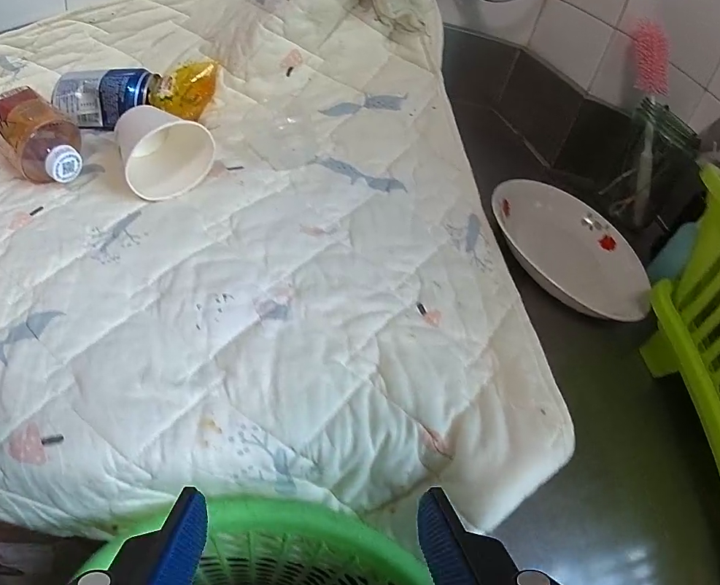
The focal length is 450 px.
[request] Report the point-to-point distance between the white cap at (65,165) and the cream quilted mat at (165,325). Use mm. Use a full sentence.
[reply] The direct distance between the white cap at (65,165) and the cream quilted mat at (165,325) works out to 186 millimeters.
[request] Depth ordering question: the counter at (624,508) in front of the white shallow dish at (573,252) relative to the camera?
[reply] Yep.
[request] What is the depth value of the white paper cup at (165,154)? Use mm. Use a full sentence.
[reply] The estimated depth of the white paper cup at (165,154) from the camera is 349 millimeters.
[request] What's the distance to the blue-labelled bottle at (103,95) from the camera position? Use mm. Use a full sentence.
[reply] Relative to the camera, the blue-labelled bottle at (103,95) sits at a depth of 374 millimeters.
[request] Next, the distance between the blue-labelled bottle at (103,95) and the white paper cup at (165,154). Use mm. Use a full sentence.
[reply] A straight line from the blue-labelled bottle at (103,95) to the white paper cup at (165,154) would be 127 millimeters long.
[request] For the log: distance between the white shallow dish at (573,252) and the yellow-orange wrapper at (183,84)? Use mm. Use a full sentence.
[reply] Taking depth into account, the white shallow dish at (573,252) and the yellow-orange wrapper at (183,84) are 434 millimeters apart.
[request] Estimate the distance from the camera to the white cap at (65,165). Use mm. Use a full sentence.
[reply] In camera coordinates, the white cap at (65,165) has a depth of 308 millimeters.
